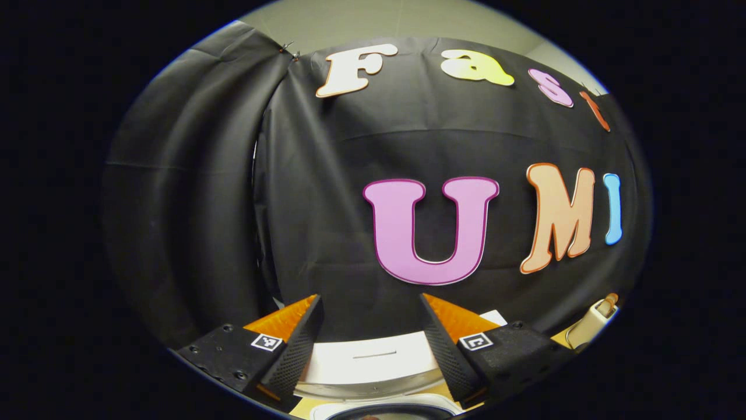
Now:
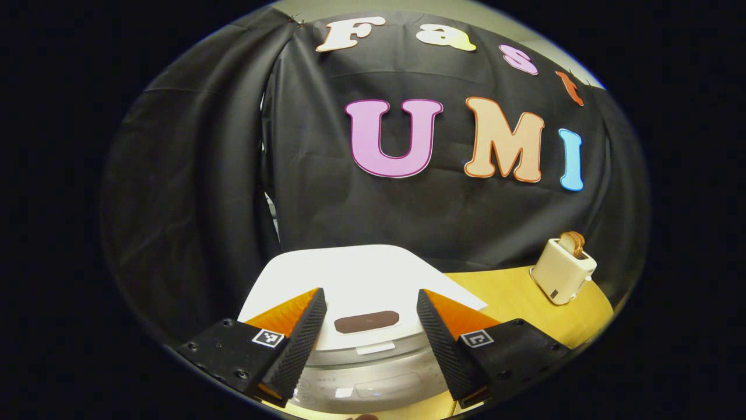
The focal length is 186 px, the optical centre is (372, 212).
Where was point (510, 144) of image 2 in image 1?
[568, 219]
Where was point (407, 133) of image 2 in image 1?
[451, 227]
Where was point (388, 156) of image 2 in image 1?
[426, 261]
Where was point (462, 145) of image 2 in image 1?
[518, 236]
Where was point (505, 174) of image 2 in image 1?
[559, 257]
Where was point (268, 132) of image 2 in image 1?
[266, 226]
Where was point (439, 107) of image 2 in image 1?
[494, 188]
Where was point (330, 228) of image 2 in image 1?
[353, 336]
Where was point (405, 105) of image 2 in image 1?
[448, 187]
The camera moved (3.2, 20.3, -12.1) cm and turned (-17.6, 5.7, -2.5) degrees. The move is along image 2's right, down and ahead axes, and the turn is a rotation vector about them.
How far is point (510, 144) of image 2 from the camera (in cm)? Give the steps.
Same point in image 1: (568, 219)
Lens distortion: too large to triangulate
Depth: about 45.8 cm
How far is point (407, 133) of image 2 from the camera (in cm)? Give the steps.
Same point in image 1: (451, 227)
Lens distortion: too large to triangulate
Depth: about 52.6 cm
